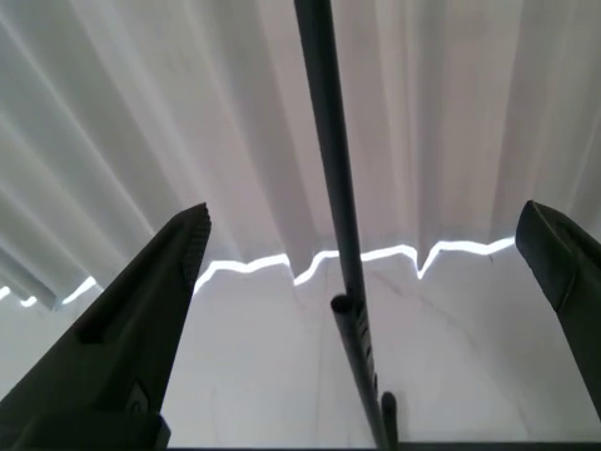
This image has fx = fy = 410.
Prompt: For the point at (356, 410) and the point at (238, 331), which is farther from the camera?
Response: The point at (238, 331)

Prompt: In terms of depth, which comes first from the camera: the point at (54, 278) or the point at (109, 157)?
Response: The point at (109, 157)

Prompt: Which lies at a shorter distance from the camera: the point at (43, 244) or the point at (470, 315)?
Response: The point at (470, 315)

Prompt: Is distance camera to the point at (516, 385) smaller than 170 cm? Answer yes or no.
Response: Yes

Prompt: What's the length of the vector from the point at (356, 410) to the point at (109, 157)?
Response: 90.8 cm

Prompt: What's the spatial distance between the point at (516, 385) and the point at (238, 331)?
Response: 78.2 cm

